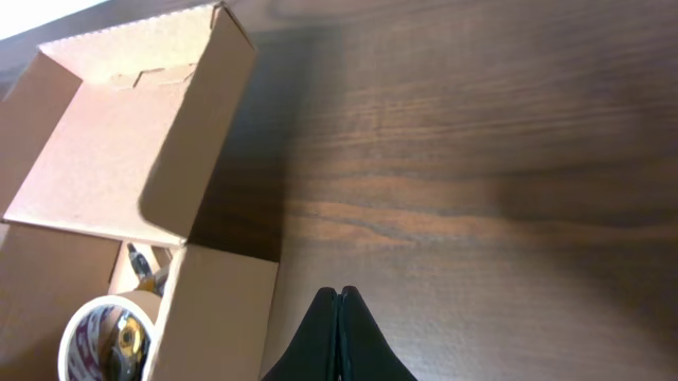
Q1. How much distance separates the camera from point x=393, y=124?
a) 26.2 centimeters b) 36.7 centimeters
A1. a

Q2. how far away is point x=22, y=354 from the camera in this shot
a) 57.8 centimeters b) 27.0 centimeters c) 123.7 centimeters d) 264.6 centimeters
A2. b

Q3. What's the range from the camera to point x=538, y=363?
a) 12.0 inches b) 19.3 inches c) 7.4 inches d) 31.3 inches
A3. c

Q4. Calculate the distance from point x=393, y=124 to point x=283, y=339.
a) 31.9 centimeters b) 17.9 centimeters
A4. b

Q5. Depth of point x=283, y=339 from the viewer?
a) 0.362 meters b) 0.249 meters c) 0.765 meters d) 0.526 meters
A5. b

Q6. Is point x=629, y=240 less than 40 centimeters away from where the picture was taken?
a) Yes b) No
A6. a

